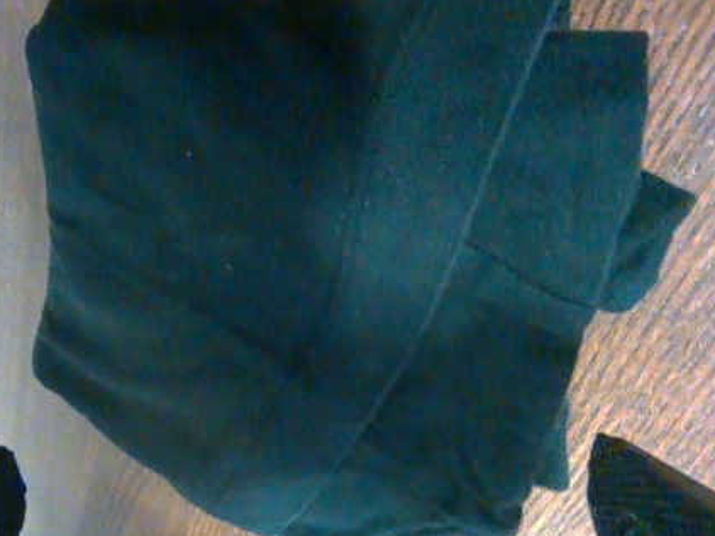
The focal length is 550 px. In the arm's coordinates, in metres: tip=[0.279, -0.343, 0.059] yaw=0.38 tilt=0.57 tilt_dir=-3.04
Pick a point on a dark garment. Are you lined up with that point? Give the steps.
Dark garment: pixel (288, 226)
Going straight down, the gripper lands at: (397, 361)
Error right in the image: about -0.028 m
Error up in the image: about 0.033 m
Image right, in the arm's axes = (cos(yaw), sin(yaw)) = (cos(0.38), sin(0.38)) = (0.929, 0.371)
Image up, in the arm's axes = (-sin(yaw), cos(yaw)) = (-0.371, 0.929)
Move = error right * image right + error up * image up = -0.028 * (0.929, 0.371) + 0.033 * (-0.371, 0.929) = (-0.038, 0.020) m
New position = tip + move = (0.279, -0.343) + (-0.038, 0.020) = (0.241, -0.323) m
Length of the move = sqrt((-0.038)^2 + 0.020^2) = 0.043 m
Lined up (within 0.02 m)? 0.043 >= 0.02, so no
